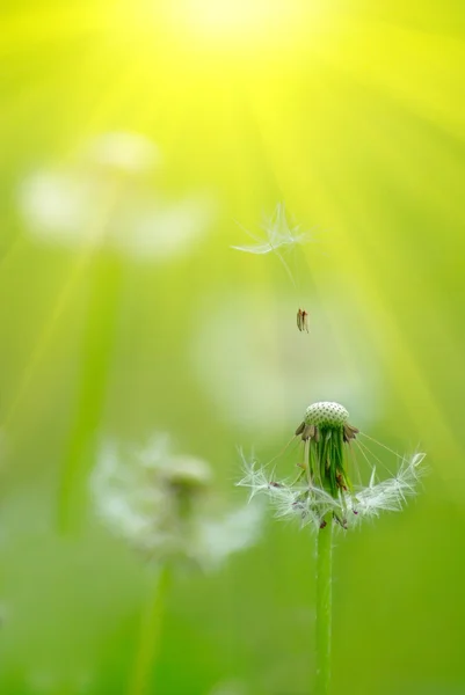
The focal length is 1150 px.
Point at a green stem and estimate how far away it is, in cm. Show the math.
Location: (324, 606)
Edges: (321, 694), (328, 513)
Size in pixels = sqrt((328 - 321)^2 + (694 - 513)^2) = 181 px
Physical size ≈ 4.0 cm
Distance from the camera = focal length * physical size / size in pixels = 1150 * 4.0 / 181 = 25.4 cm
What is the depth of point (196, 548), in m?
0.296
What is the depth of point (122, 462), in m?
0.341
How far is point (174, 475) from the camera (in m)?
0.309
